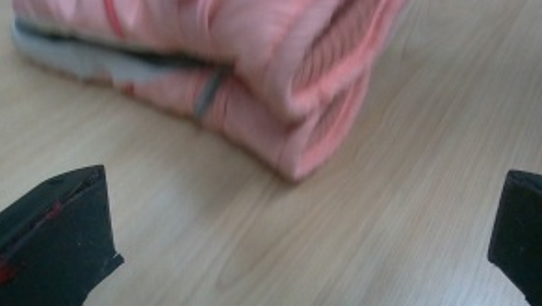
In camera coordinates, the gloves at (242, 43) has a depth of 14.4 cm.
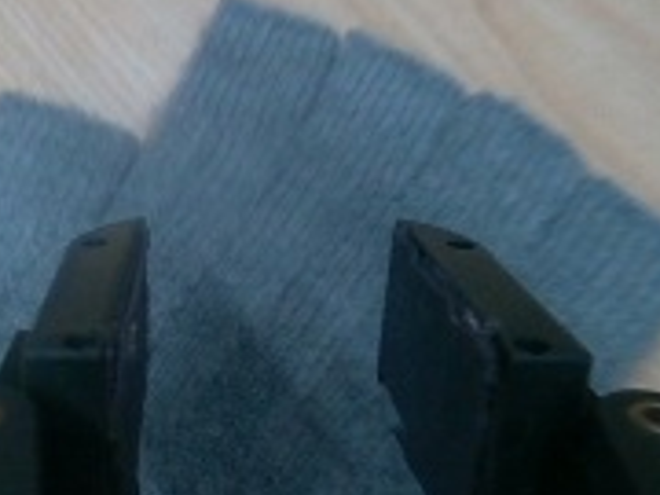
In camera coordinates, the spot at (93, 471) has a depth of 6.6 cm.
